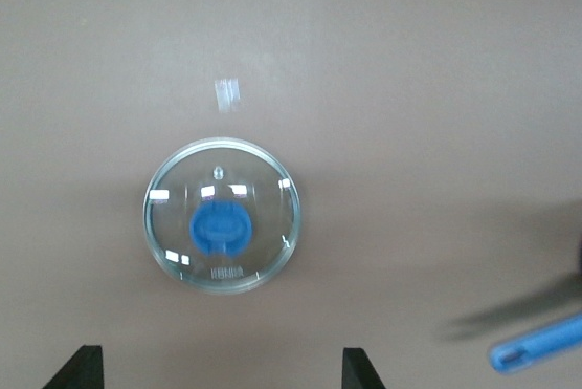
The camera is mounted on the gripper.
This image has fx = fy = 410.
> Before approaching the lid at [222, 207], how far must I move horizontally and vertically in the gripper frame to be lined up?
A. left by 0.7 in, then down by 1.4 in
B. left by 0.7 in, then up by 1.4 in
B. left by 0.7 in, then up by 1.4 in
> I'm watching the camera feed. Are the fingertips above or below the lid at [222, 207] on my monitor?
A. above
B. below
B. below
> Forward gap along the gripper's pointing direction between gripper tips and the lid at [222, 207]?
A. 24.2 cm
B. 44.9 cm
A. 24.2 cm
